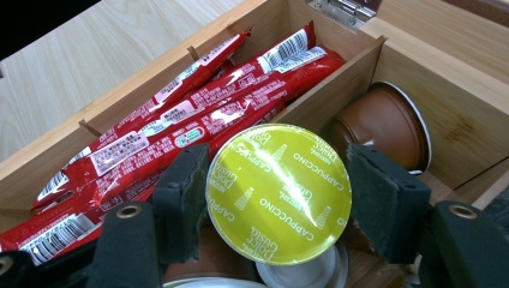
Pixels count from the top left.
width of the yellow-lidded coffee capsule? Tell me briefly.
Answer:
About 0.045 meters, judging by the image.
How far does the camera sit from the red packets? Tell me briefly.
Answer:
It's roughly 0.122 meters from the lens.
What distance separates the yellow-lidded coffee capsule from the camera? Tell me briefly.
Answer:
Estimated at 0.080 meters.
